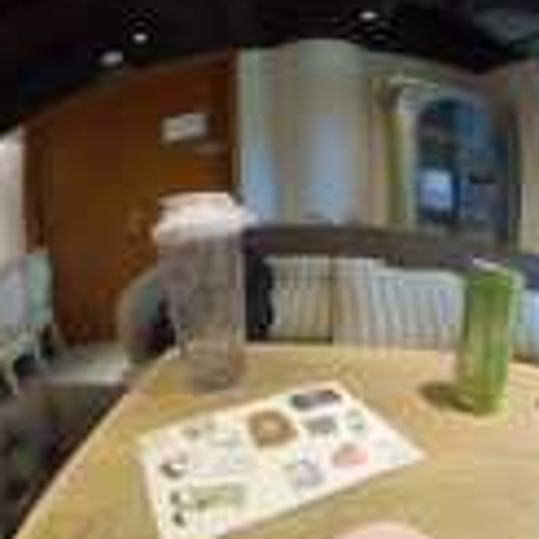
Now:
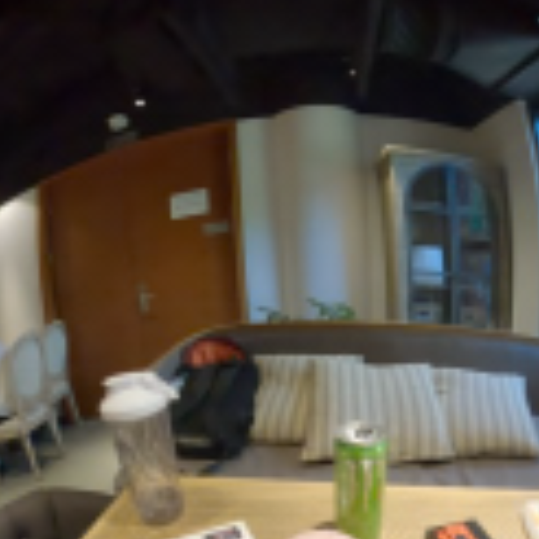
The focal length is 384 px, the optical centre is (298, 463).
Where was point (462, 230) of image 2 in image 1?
[469, 161]
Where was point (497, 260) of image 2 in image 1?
[505, 192]
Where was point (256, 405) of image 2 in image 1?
[273, 303]
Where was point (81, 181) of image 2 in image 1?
[69, 114]
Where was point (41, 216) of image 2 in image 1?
[25, 152]
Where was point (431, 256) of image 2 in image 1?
[440, 180]
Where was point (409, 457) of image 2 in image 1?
hidden
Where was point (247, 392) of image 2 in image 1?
[262, 291]
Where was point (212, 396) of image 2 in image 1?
hidden
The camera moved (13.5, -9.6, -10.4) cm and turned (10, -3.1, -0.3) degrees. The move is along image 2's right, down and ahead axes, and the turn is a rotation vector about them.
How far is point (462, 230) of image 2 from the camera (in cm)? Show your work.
Same point in image 1: (469, 161)
Lens distortion: too large to triangulate
Depth by eye ≈ 204.8 cm
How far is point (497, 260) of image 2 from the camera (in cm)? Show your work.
Same point in image 1: (505, 192)
Lens distortion: too large to triangulate
Depth by eye ≈ 212.2 cm
